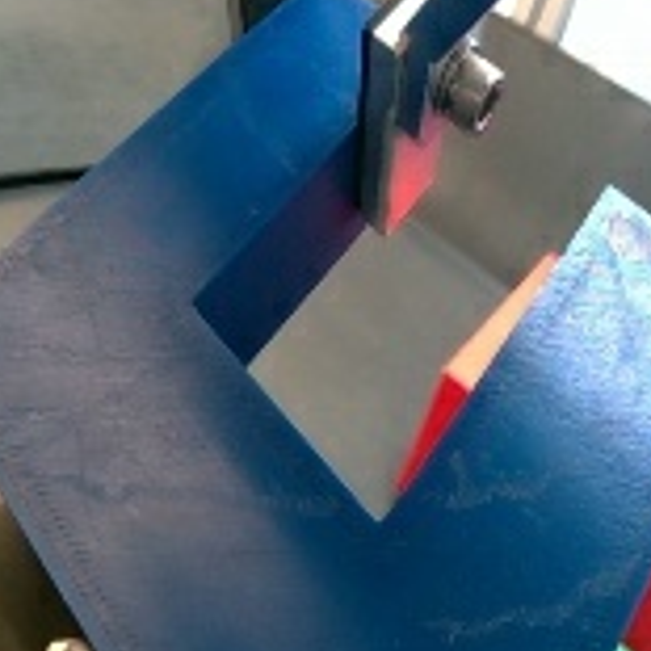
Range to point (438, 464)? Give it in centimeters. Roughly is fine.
Around 10 centimeters.
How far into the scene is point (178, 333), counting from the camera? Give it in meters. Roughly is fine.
Point (178, 333) sits about 0.10 meters away.
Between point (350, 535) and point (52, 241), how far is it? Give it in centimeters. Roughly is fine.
My estimate is 6 centimeters.
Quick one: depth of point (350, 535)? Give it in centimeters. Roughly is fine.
That's 9 centimeters.
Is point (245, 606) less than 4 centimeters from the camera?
No
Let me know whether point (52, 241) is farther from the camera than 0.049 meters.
Yes
